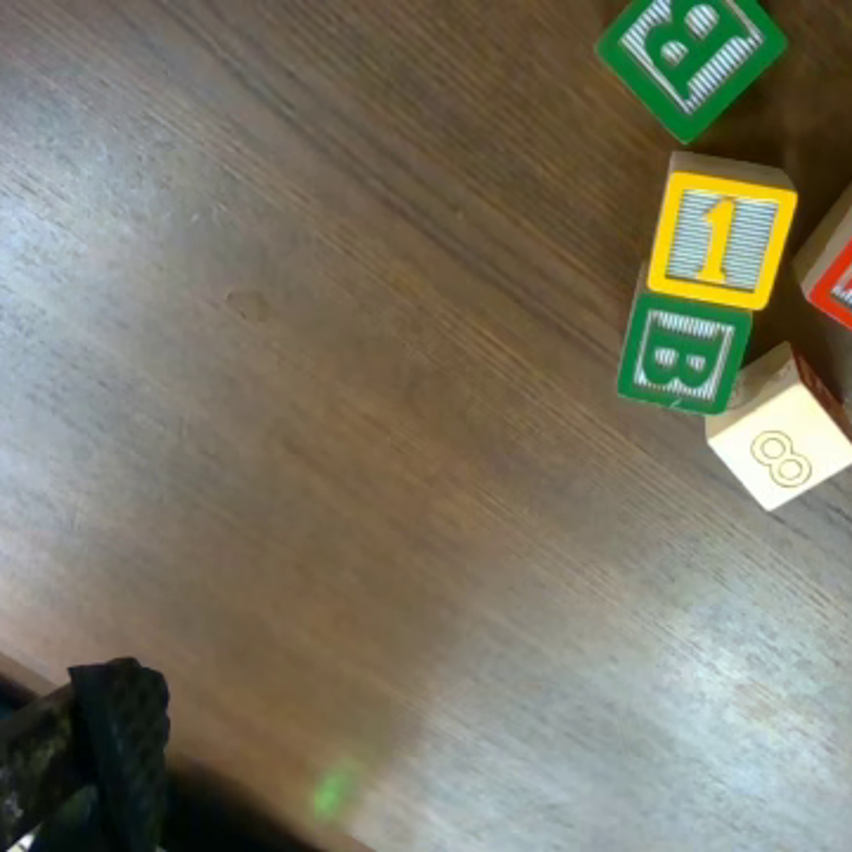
**If the robot picked up the yellow cube located at (727, 199), which way would it have to carry it in the image to reach the pale yellow-edged cube located at (782, 439), down or up?
A: up
B: down**
B

**Is the 0.47 in opening of the gripper too small for the yellow cube located at (727, 199)?
A: Yes
B: No**
A

**Does the green cube located at (687, 334) need moving right or left to be centred horizontally in the frame?
A: right
B: left**
B

**Considering only the vertical axis of the image, is the green cube located at (687, 334) down or up from the yellow cube located at (727, 199)?
A: up
B: down**
B

**Based on the image, is the green cube located at (687, 334) more than 0.5 in across?
A: Yes
B: No**
A

